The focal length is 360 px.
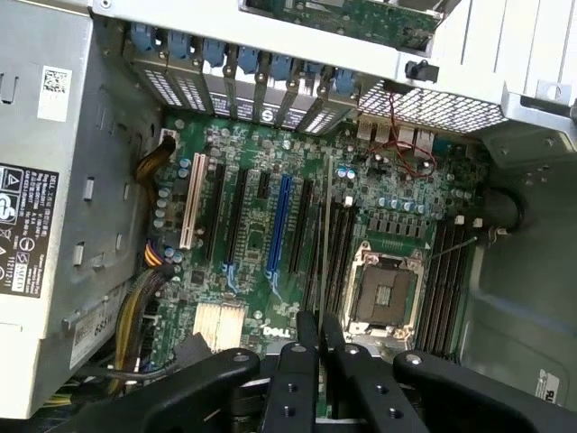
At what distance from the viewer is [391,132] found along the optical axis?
33.7cm

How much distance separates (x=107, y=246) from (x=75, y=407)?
133mm

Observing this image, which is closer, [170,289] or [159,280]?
[159,280]

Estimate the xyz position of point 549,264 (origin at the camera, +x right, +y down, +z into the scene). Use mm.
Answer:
(214, 36, 287)

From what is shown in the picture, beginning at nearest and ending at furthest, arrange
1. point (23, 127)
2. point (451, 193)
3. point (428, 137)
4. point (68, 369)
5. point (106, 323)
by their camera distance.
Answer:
point (23, 127) → point (68, 369) → point (106, 323) → point (428, 137) → point (451, 193)

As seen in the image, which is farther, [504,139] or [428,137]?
[428,137]

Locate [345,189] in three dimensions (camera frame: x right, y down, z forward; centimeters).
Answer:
(5.7, -3.0, 34.9)

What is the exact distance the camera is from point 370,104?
0.938ft

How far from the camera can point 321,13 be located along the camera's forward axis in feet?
1.000

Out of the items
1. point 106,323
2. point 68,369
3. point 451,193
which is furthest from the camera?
point 451,193

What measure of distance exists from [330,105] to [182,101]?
0.435ft

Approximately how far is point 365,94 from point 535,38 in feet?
0.946

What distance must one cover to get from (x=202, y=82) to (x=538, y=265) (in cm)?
30.6

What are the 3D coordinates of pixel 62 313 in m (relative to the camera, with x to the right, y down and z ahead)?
(-0.128, 0.053, 0.199)

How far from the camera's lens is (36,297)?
181 millimetres

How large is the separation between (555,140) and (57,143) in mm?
306

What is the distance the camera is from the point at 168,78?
24.2cm

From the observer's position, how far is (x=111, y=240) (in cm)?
25.7

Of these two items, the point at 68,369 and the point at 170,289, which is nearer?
the point at 68,369

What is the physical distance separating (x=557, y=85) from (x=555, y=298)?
16.2 cm

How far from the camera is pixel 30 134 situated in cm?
17.5

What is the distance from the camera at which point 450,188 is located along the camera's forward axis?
0.363m

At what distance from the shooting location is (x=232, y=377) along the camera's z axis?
93 millimetres
